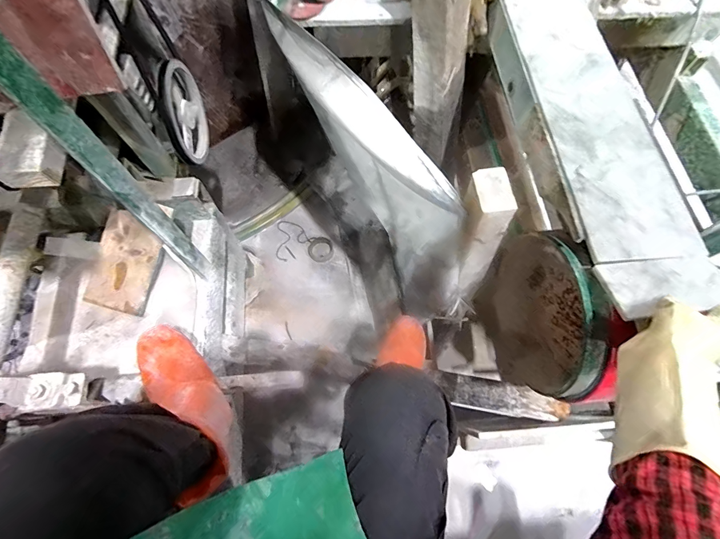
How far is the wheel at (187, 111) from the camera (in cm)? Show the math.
Endpoints: (171, 58), (194, 165)
Real span ≈ 24.2 cm
Span in pixels = √((194 - 171)² + (165 - 58)²) = 109 px
Focal length ≈ 350 px
Distance from the camera = focal length · real span / span in pixels = 350 · 24.2 / 109 = 77.7 cm
